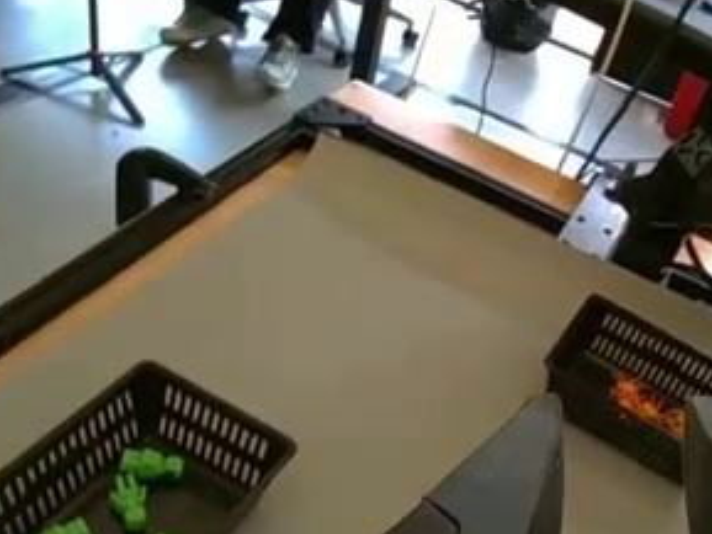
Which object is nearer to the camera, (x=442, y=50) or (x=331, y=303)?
(x=331, y=303)

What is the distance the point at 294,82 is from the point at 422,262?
6.668 ft

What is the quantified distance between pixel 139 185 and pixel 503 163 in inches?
14.37

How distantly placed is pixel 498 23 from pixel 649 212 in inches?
102.01

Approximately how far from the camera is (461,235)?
0.748 metres

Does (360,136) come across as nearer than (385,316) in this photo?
No

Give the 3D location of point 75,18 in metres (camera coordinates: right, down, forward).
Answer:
(-0.831, -0.756, 2.689)

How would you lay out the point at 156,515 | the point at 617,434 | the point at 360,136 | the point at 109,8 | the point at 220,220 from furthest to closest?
the point at 109,8 > the point at 360,136 > the point at 220,220 > the point at 617,434 > the point at 156,515

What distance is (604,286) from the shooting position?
709 millimetres

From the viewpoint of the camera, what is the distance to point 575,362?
640mm

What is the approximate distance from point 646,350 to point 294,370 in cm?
28.4

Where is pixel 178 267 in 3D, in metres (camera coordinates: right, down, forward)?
(-0.133, 0.001, 0.661)

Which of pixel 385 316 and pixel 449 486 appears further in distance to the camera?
pixel 385 316

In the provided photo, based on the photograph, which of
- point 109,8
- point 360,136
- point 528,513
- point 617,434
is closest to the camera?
point 528,513

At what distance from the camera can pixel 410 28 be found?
118.78 inches

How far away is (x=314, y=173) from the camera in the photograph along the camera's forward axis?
784mm

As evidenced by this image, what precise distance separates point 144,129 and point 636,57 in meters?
1.596

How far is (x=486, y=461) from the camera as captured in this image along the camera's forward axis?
0.082 m

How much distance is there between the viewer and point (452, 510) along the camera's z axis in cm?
7.1

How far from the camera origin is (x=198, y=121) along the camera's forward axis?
240.0 cm

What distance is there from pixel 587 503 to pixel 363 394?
180 millimetres

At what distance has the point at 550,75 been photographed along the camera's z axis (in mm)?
3082

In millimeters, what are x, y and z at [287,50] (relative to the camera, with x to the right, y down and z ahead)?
(-206, -697, 2701)
